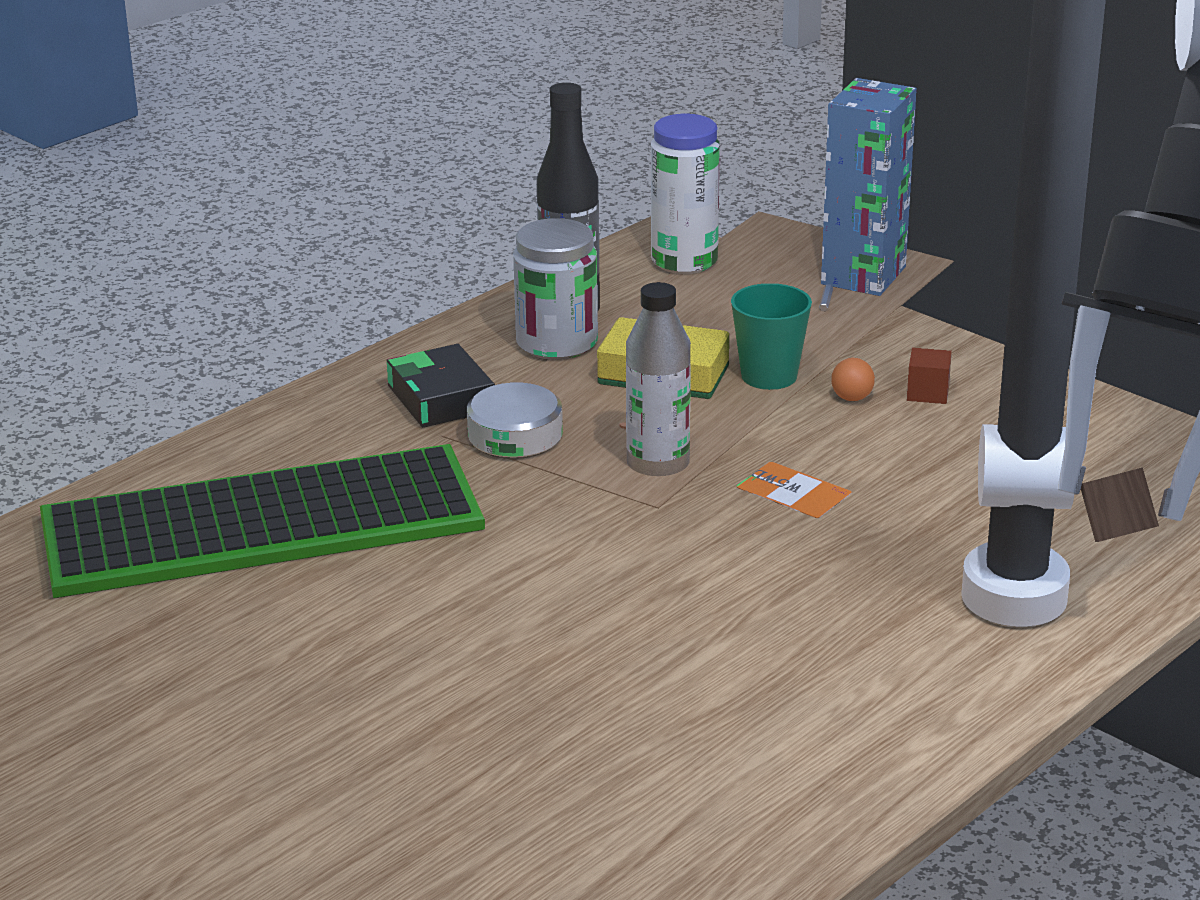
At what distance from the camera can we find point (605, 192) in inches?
164.87

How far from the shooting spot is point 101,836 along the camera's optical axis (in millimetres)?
1635

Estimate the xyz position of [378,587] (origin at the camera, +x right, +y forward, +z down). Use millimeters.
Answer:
(-180, 1902, 112)

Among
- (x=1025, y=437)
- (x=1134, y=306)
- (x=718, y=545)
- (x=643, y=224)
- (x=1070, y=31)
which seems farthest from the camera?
(x=643, y=224)

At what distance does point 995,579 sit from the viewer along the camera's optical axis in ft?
6.031

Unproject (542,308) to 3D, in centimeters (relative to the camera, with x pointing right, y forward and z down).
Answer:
(-5.4, 220.1, -13.3)

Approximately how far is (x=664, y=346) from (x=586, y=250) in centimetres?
23.6

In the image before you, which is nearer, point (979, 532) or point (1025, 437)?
point (1025, 437)

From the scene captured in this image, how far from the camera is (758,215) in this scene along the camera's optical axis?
2.511m

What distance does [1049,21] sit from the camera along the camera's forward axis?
1612 millimetres

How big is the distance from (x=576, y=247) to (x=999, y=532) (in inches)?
21.58

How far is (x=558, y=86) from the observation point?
222.0cm

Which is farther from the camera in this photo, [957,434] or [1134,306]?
[957,434]

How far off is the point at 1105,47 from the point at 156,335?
179.8 cm

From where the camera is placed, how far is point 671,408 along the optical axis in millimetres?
2013

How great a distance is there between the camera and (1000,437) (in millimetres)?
1790

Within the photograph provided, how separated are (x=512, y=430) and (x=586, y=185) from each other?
0.308 metres
